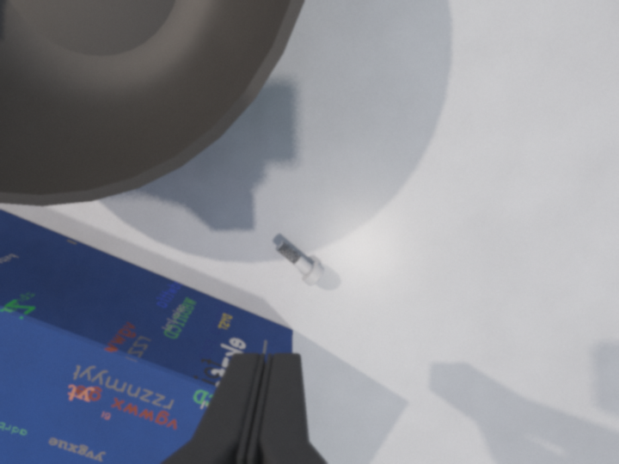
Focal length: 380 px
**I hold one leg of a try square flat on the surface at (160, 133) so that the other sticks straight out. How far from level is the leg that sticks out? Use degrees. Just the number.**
33

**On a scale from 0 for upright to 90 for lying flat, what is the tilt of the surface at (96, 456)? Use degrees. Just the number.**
90

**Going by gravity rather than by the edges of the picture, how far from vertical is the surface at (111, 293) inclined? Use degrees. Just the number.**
0

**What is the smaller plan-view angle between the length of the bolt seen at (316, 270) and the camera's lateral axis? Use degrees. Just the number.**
42

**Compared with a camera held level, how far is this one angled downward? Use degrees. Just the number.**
75

